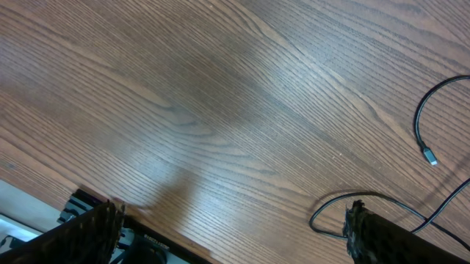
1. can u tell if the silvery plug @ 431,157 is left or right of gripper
right
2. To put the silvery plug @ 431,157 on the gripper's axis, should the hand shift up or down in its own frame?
down
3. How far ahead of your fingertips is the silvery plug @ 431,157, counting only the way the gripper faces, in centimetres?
23 cm
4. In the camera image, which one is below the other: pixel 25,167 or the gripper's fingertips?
the gripper's fingertips
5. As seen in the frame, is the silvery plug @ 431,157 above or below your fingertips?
above
